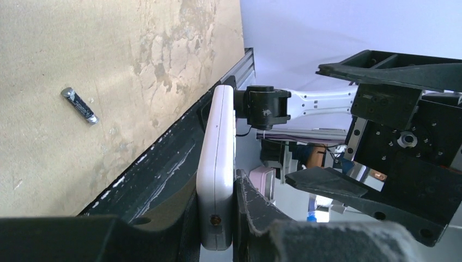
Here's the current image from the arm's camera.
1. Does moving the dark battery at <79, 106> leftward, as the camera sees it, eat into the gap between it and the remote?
no
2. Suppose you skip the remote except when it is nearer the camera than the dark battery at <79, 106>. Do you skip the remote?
no
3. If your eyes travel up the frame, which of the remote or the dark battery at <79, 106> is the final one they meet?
the dark battery
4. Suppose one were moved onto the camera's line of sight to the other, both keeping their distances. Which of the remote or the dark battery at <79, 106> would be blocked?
the dark battery
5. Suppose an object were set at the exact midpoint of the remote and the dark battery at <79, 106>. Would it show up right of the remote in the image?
no
